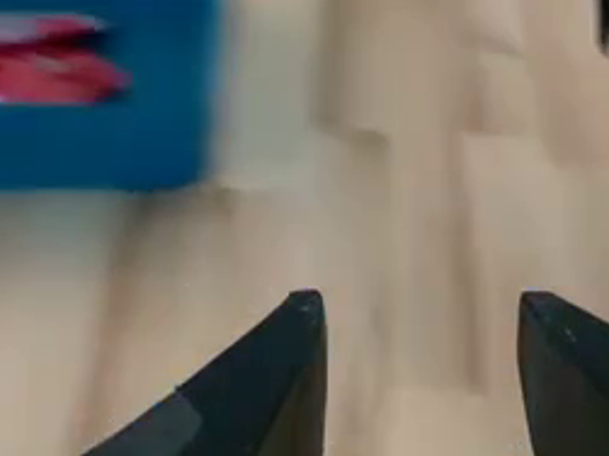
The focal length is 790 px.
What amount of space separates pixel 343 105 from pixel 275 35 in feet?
0.247

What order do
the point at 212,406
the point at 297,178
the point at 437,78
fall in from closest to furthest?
the point at 212,406, the point at 297,178, the point at 437,78

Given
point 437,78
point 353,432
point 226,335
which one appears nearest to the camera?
point 353,432

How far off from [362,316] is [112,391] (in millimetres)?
115

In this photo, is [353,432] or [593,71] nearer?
[353,432]

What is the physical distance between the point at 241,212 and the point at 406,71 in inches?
5.51

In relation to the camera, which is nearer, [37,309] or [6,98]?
[37,309]

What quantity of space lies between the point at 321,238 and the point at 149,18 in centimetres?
20.5

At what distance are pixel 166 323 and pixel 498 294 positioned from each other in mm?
155

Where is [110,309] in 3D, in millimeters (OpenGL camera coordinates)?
(-89, -37, -373)

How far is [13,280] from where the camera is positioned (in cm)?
38.4

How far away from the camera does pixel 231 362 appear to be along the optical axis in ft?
0.272

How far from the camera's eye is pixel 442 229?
0.395 metres

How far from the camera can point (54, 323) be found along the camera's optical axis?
0.369 meters

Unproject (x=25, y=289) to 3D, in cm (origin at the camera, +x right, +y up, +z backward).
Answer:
(-13.1, -2.9, -38.1)

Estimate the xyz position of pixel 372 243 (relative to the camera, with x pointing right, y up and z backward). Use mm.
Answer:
(34, -7, -390)

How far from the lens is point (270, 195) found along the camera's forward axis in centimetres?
41.2

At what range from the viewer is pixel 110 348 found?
360mm

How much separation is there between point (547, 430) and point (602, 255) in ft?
1.023

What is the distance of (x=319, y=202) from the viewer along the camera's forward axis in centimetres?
40.7

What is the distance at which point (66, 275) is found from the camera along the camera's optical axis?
0.385 metres

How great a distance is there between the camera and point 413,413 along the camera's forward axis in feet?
1.104

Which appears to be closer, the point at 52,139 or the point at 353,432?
the point at 353,432
